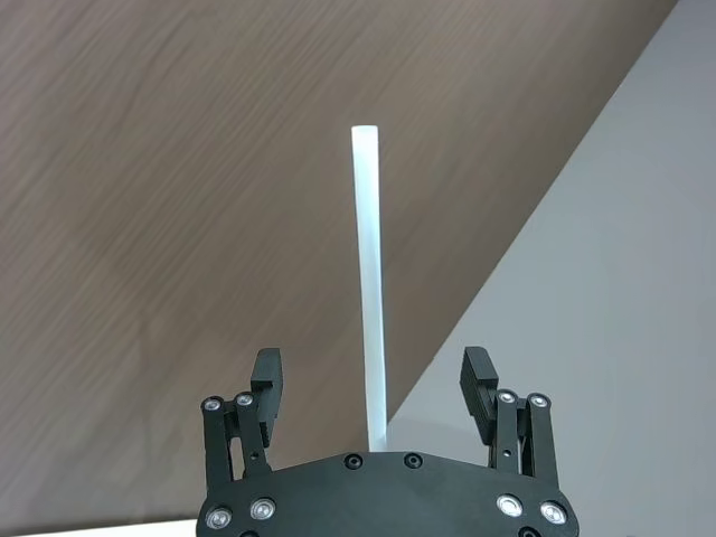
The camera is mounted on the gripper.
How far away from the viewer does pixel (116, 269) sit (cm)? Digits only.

30.3

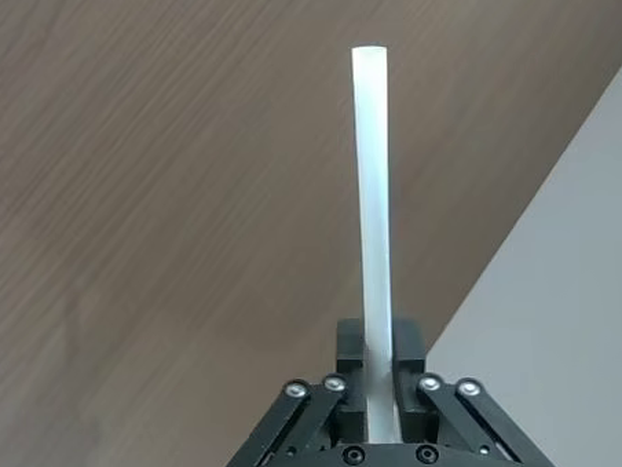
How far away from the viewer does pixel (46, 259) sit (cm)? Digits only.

31.0

